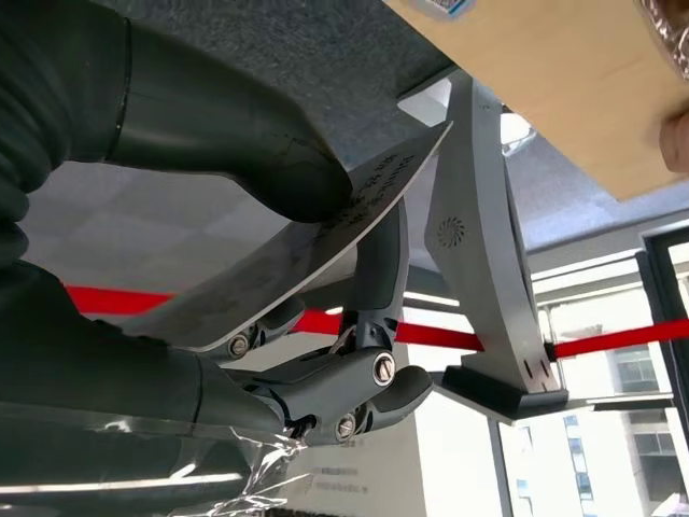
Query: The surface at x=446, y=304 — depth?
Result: 3.78 m.
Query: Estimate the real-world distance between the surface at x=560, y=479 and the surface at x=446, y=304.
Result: It comes to 1.59 m.
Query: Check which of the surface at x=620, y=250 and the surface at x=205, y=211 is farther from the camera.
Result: The surface at x=620, y=250 is further.
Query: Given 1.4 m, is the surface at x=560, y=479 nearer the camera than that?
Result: no
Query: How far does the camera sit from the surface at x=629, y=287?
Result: The depth is 3.50 m.
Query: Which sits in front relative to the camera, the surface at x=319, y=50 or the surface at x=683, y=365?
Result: It's the surface at x=319, y=50.
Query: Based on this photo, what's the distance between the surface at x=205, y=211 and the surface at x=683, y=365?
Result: Roughly 3.07 m.
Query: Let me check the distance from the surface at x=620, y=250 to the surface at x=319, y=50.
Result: I'd say 2.76 m.
